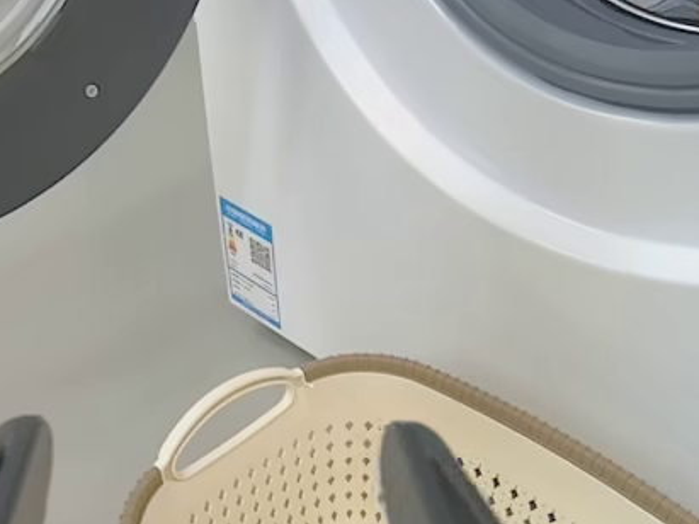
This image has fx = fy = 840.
### the depth at the surface at [92, 51]? In millimeters, please. Leave out the unit.
441

### What is the depth value of the surface at [373, 244]? In millimeters, please. Leave out the unit.
554

### How far does the surface at [439, 148] lie from the point of view of this shot? In millimeters, please. Leave out the unit.
498

### Quick one: depth of the surface at [300, 518]? In millimeters, please. Leave out the unit.
519

